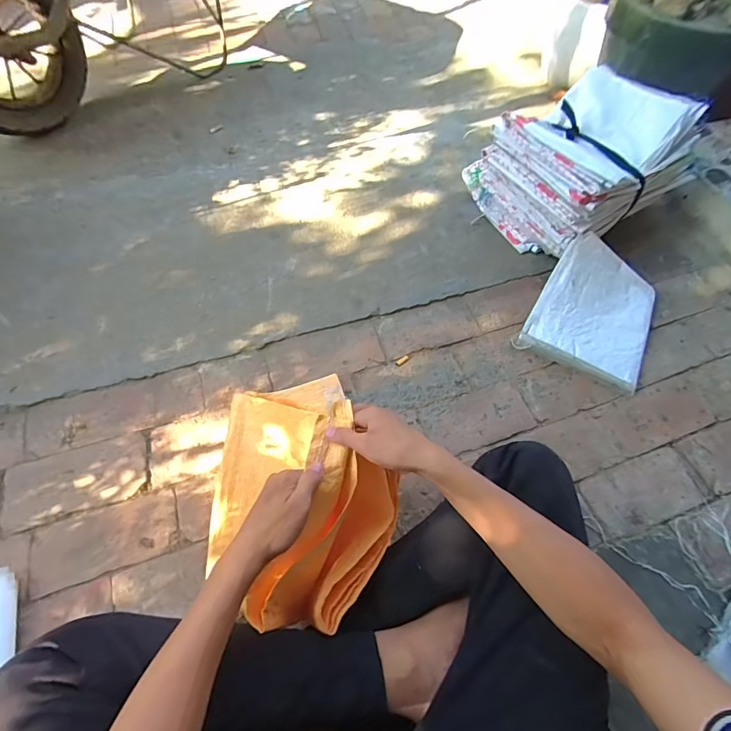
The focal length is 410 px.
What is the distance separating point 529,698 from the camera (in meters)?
0.418

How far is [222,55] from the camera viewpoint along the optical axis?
135.7 centimetres

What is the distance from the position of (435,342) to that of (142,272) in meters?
0.620

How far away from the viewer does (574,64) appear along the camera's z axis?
1278 millimetres

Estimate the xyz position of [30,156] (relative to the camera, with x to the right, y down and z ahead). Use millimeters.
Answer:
(-886, -553, 1095)

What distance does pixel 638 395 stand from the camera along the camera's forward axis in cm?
76.4

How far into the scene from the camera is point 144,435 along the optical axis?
2.264 feet

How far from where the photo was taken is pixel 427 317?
2.756 feet

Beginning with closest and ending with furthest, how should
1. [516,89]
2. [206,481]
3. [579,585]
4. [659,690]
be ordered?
[659,690] → [579,585] → [206,481] → [516,89]

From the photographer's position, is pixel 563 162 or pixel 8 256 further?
pixel 8 256

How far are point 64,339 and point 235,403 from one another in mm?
428

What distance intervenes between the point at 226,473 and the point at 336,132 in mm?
1058

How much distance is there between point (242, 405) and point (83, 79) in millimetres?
1177

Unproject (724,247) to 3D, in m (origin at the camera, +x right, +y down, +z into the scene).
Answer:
(0.815, -0.267, 0.939)

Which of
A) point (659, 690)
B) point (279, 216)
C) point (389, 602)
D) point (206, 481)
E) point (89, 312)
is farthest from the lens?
point (279, 216)

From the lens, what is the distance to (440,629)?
47.7 centimetres

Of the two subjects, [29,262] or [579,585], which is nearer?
[579,585]

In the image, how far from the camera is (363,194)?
1012 millimetres

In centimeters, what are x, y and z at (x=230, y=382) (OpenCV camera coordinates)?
(-24.1, 3.1, 74.1)

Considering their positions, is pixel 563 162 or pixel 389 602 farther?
pixel 563 162

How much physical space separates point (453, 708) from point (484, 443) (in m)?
0.375

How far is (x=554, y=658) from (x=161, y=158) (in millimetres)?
1323

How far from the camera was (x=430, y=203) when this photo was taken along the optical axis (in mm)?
1006
